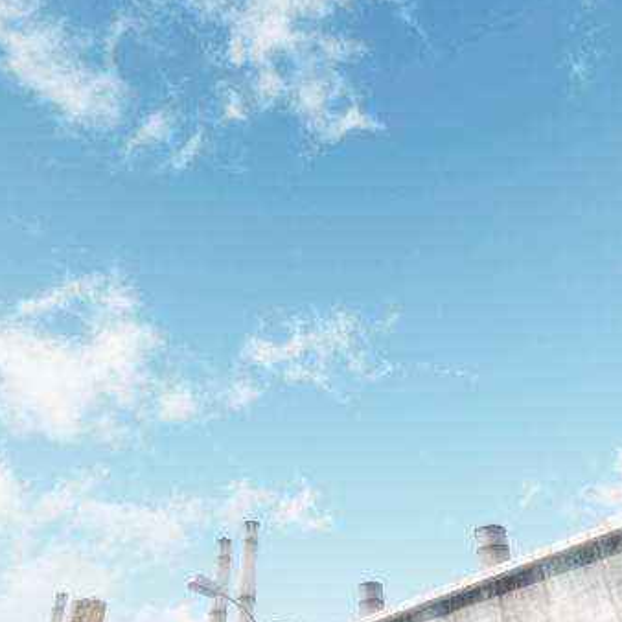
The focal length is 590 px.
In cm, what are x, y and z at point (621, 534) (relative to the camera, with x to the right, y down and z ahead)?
(728, 515, 1361)

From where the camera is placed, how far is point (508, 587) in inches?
622

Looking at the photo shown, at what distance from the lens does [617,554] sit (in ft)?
44.4

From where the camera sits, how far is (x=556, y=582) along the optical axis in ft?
48.1

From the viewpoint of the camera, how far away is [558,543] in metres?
14.5

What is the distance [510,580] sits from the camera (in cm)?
1582

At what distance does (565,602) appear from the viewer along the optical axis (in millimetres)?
14281

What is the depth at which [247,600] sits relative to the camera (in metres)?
69.6

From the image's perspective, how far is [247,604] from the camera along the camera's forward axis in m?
69.3

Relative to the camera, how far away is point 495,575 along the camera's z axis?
1578cm
